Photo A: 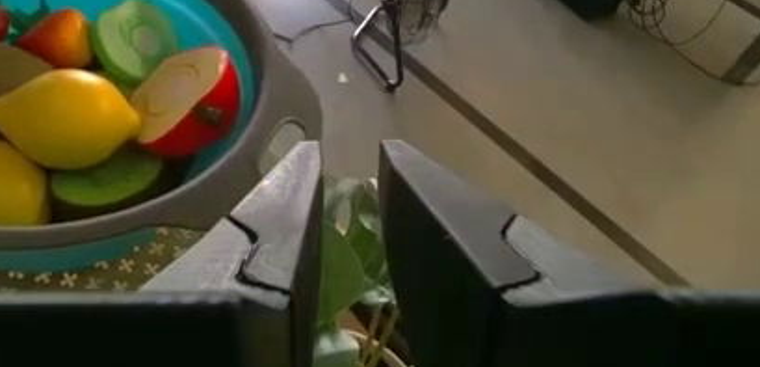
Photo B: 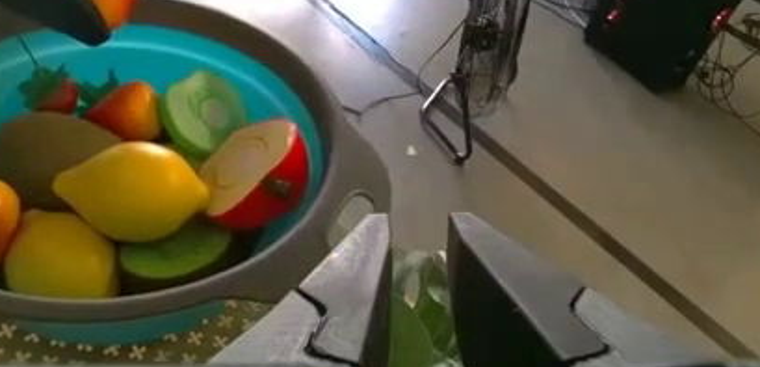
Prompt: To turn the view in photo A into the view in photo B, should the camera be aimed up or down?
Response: up

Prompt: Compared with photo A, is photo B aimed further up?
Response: yes

